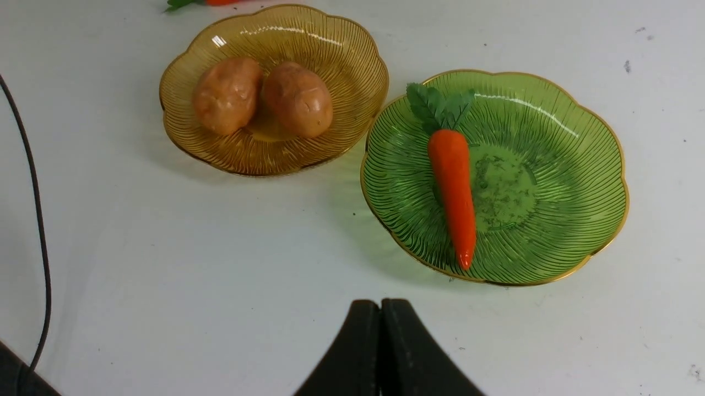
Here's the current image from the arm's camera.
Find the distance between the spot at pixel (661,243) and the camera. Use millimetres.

Roughly 474 mm from the viewpoint.

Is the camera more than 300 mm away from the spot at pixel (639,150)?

Yes.

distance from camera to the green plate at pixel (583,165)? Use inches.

I'd estimate 19.8 in.

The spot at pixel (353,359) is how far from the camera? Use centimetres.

About 8.6 cm from the camera.

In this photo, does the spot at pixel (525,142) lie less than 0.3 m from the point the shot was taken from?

No.

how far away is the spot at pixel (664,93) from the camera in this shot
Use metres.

Close to 0.566 m.

